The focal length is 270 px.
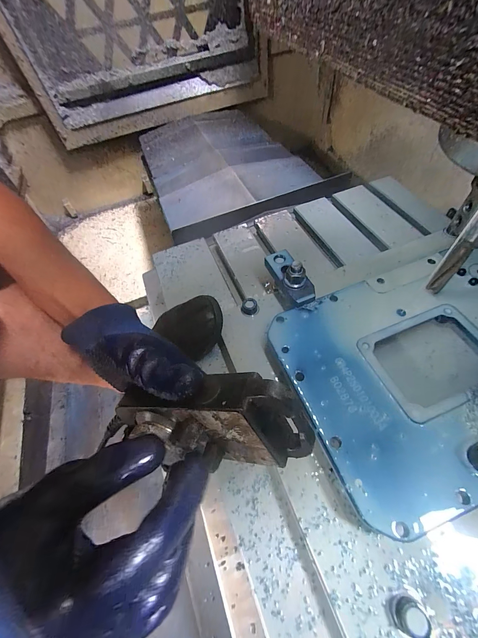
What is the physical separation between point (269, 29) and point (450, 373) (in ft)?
1.319

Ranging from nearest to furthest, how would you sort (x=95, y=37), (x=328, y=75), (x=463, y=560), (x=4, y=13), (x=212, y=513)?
(x=463, y=560), (x=212, y=513), (x=4, y=13), (x=95, y=37), (x=328, y=75)

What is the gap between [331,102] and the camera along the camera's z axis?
128.3 centimetres

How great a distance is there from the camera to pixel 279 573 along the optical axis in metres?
0.287

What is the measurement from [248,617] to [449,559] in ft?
0.816

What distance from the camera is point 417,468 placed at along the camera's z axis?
273mm

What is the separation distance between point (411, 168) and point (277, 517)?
1.286m

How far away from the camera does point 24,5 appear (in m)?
0.881

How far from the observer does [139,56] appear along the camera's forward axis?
1.077 metres

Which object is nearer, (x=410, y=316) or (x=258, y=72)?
(x=410, y=316)

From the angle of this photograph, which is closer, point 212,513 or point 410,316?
point 410,316

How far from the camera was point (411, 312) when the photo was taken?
1.197ft

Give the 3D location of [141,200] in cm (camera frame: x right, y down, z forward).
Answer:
(-53.2, -64.1, 147.5)

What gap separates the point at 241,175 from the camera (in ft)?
2.969

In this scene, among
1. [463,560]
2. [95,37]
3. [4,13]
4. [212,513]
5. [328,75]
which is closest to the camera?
[463,560]

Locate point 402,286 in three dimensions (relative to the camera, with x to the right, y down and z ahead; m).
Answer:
(0.234, -0.046, 0.389)

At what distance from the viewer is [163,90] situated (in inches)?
46.16

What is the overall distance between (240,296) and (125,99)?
1.193 m

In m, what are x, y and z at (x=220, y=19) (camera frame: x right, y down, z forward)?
(-0.074, -1.185, 1.077)

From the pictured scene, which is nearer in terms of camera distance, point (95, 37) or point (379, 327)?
point (379, 327)

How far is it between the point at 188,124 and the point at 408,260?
115.8 centimetres

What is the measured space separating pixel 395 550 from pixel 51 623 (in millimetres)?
292

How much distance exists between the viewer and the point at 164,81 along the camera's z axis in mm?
1157
